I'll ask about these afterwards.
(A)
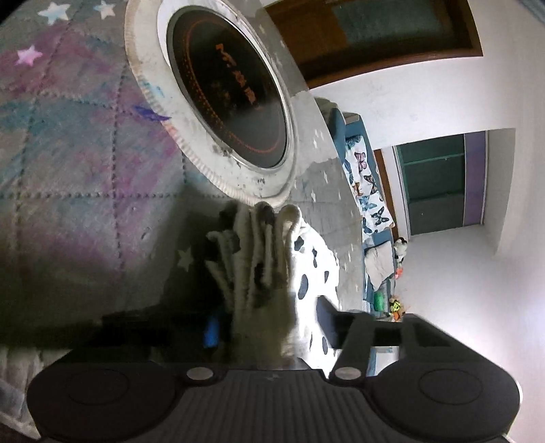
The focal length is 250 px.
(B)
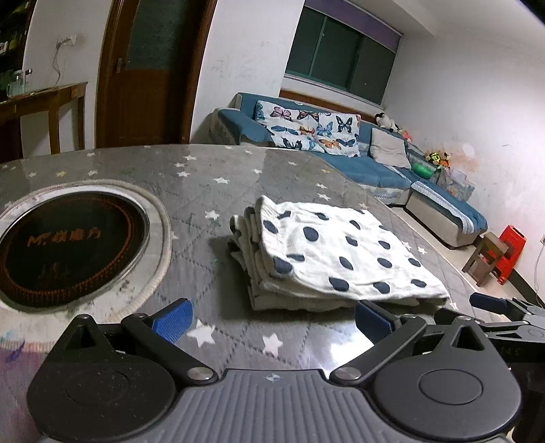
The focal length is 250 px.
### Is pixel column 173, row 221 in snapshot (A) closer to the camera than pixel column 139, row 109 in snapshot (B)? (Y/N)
Y

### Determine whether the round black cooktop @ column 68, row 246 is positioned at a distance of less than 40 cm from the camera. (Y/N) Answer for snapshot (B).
Y

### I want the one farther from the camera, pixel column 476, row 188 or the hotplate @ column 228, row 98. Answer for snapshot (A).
Pixel column 476, row 188

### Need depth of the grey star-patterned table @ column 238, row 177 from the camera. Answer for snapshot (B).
Roughly 46.0 cm

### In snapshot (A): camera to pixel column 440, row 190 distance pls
Roughly 301.1 cm

